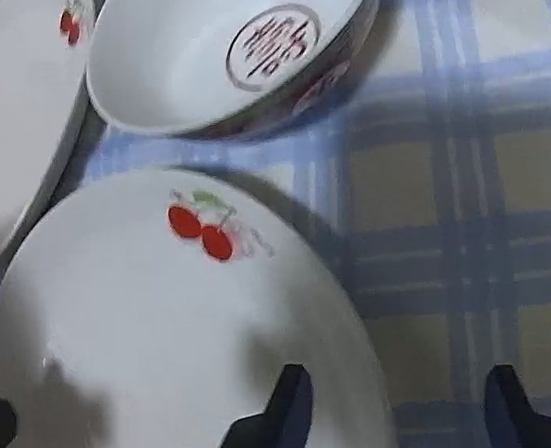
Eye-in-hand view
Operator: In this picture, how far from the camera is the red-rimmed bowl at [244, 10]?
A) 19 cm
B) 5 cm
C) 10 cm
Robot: A) 19 cm
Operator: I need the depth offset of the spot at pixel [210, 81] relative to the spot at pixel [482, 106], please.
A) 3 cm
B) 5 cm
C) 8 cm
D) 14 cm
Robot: B) 5 cm
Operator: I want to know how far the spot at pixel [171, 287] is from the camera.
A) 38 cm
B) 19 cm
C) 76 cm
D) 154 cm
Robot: B) 19 cm
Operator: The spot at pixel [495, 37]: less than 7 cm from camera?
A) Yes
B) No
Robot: B) No
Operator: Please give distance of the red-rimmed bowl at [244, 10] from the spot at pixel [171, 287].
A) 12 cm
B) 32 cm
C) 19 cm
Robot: A) 12 cm
